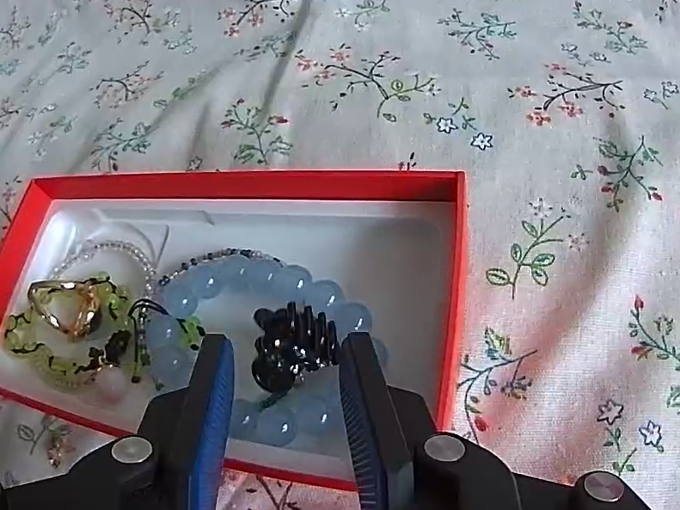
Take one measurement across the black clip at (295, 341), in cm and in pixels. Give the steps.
True span ≈ 2.4 cm
Opposite edges: (293, 386), (297, 305)
Span in pixels = sqrt((297 - 293)^2 + (386 - 305)^2) = 81 px
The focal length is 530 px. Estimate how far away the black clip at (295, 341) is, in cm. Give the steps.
Distance = focal length * true span / span in pixels = 530 * 2.4 / 81 = 15.7 cm
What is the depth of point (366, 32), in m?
0.29
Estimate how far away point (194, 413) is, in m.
0.09
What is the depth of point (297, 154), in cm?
24.0
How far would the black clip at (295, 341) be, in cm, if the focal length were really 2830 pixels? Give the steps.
Distance = focal length * true span / span in pixels = 2830 * 2.4 / 81 = 83.9 cm
